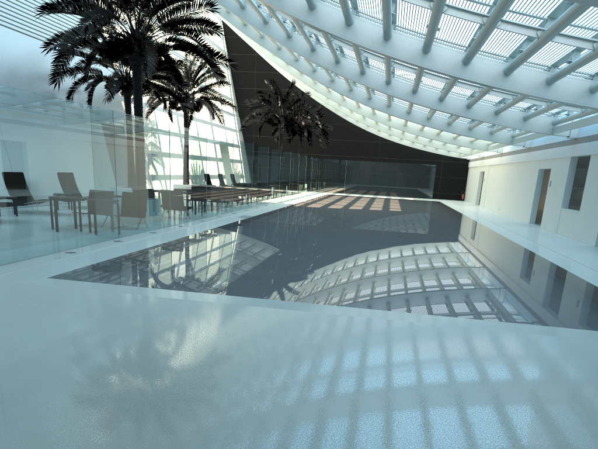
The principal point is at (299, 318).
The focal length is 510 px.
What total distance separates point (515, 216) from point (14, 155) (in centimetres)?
2239

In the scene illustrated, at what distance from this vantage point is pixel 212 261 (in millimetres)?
9468

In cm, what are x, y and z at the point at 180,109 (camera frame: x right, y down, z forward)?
(-588, -1042, 2532)

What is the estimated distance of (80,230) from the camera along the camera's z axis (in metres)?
9.86

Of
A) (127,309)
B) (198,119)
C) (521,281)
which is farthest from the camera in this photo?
(198,119)

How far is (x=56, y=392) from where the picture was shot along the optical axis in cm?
376

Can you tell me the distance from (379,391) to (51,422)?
2391 millimetres

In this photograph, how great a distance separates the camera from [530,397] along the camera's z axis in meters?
4.16

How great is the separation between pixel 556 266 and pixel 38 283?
10.2 metres

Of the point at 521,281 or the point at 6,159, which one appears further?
the point at 521,281

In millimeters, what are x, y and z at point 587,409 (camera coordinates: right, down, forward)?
(2256, 705, 3985)

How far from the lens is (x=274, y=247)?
11.7 metres

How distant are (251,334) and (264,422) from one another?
1.94m

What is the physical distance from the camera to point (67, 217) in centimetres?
943

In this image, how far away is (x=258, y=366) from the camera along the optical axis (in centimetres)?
448

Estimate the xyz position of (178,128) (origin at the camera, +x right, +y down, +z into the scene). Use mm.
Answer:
(-3271, -5185, 13878)

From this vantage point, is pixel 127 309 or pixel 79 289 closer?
pixel 127 309

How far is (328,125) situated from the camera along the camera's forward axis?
39.0m

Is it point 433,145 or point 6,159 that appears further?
point 433,145

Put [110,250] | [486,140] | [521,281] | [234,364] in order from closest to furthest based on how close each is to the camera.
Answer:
1. [234,364]
2. [521,281]
3. [110,250]
4. [486,140]

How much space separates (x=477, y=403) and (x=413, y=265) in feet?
21.5

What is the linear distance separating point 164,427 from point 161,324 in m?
2.31

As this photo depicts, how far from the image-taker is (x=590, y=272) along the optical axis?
1048 centimetres
